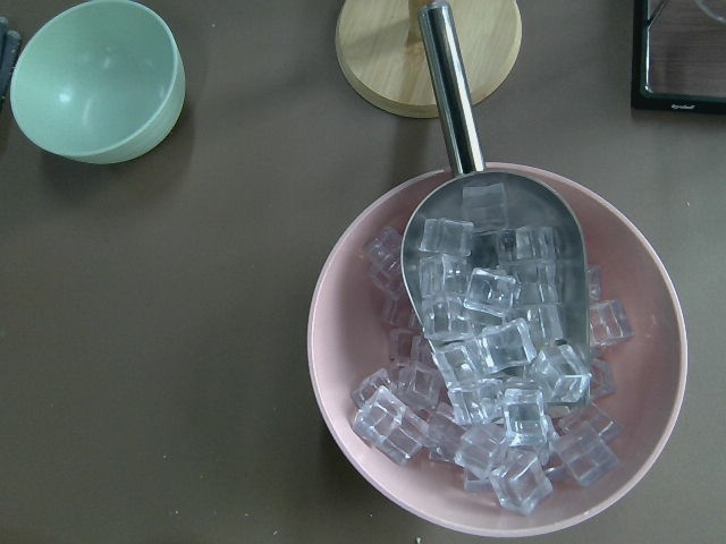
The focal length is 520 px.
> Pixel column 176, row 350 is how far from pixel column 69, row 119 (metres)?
0.212
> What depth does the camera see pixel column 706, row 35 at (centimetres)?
40.1
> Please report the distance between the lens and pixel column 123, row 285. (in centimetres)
41.4
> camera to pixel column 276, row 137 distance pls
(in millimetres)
428
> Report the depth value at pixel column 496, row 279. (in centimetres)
28.8
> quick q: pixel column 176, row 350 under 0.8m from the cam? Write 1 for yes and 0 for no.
1
